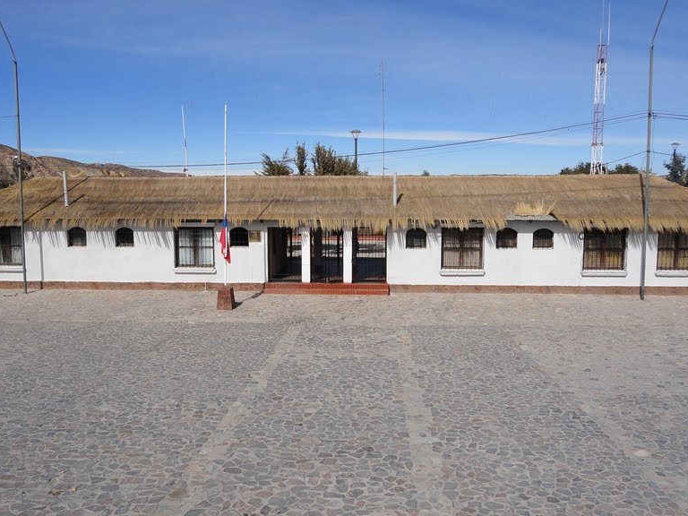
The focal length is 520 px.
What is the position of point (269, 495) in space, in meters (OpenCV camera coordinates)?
(-0.78, 2.49, 5.47)

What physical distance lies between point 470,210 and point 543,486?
480 inches

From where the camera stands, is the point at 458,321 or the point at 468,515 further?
the point at 458,321

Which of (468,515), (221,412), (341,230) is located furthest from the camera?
(341,230)

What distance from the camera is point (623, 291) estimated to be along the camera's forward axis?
16845 mm

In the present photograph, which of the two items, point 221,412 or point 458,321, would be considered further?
point 458,321

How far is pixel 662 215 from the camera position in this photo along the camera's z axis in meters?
16.5

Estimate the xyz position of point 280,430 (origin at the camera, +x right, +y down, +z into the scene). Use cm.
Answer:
(-85, 230, 699)

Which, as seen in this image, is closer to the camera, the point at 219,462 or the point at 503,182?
the point at 219,462

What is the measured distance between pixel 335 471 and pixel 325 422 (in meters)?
1.30

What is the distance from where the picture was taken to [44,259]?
17.8 meters

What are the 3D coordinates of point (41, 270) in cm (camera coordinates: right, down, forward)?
(-1037, 45, 1786)

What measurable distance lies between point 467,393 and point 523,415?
102 cm

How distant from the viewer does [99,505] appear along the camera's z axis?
5.25 metres

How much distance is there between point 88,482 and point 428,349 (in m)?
6.79

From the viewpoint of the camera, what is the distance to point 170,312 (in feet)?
46.5

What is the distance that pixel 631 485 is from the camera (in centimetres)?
565

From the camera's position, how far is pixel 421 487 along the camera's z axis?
18.5ft

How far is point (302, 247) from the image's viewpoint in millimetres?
17190

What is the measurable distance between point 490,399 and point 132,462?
16.8 feet

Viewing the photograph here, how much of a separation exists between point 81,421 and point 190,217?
1067 centimetres

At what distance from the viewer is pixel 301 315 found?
13.8 metres

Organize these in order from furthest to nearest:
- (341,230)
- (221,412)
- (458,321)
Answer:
(341,230), (458,321), (221,412)
